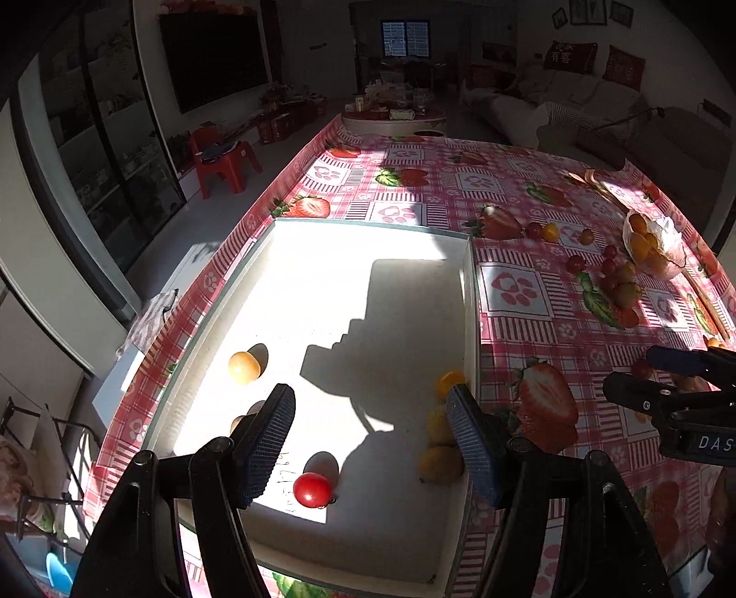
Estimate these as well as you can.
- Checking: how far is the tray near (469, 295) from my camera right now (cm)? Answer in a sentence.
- The range from the camera to the tray near (469, 295) is 22.3 cm.
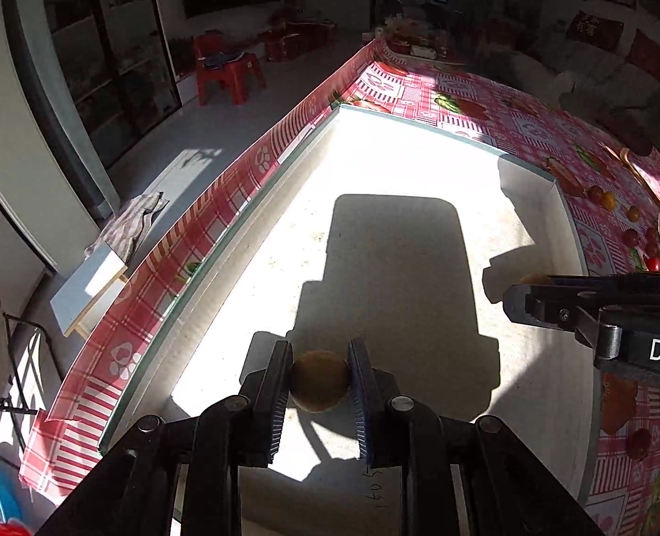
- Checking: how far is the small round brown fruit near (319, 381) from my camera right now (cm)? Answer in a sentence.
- The range from the camera to the small round brown fruit near (319, 381) is 10.2 cm.
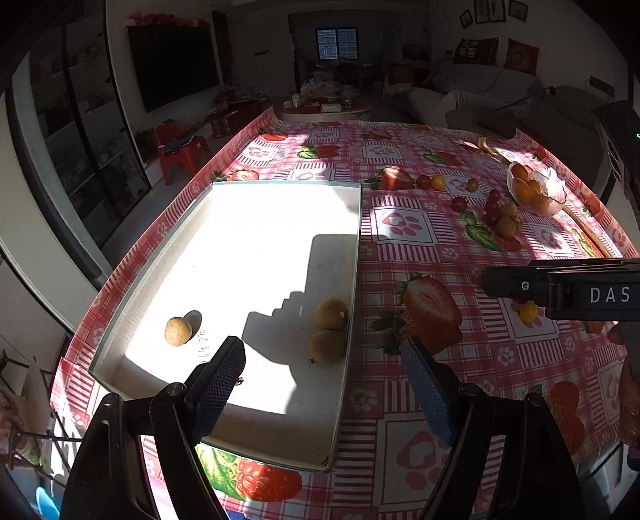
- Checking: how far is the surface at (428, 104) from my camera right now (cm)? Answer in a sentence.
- The range from the camera to the surface at (428, 104) is 155.0 cm.
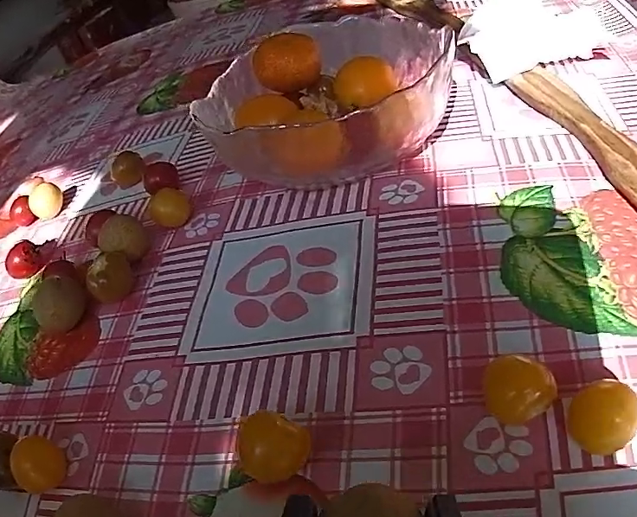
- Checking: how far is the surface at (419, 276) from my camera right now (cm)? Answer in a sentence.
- The range from the camera to the surface at (419, 276) is 19.1 cm.
